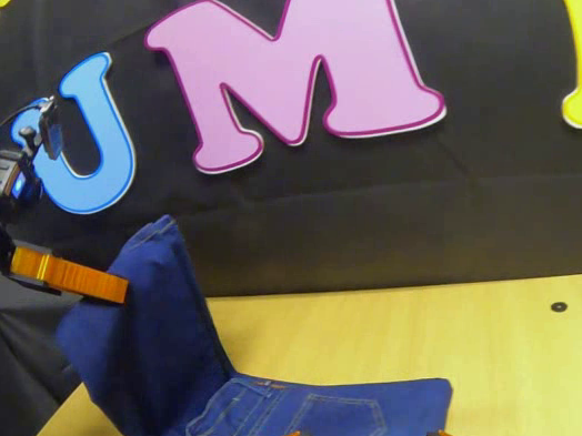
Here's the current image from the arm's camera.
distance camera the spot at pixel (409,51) 37.1 centimeters.
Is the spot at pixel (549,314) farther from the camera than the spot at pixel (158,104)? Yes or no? No.
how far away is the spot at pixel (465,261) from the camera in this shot 50.4 centimeters.
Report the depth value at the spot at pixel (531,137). 36.7 centimeters.
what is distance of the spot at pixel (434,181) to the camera 45.0 centimeters.
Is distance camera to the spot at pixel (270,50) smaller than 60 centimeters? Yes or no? Yes.
